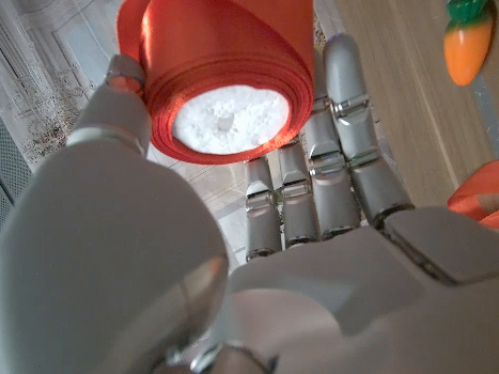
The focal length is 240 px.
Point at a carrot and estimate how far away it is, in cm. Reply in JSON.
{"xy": [470, 43], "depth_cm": 24.6}
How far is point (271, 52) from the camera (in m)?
0.083
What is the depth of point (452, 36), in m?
0.255
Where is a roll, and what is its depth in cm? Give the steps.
Position in the image: (224, 79)
Edge pixels: (145, 76), (312, 76)
Size in pixels = 312 − 145 = 167 px
True size ≈ 6.3 cm
Distance = focal length × true size / size in pixels = 240 × 6.3 / 167 = 9.1 cm
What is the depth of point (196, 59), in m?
0.080
